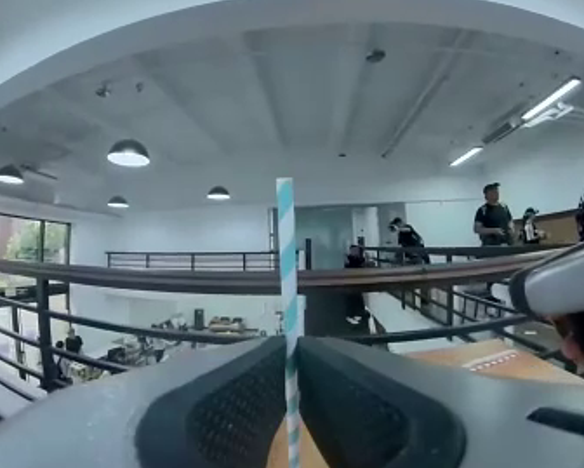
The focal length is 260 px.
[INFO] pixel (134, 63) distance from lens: 2.72 m
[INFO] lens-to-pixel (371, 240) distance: 6.21 m
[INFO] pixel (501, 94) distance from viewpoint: 3.45 m
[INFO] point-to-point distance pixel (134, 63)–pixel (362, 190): 5.25 m
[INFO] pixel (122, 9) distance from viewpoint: 0.95 m
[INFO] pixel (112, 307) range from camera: 6.25 m
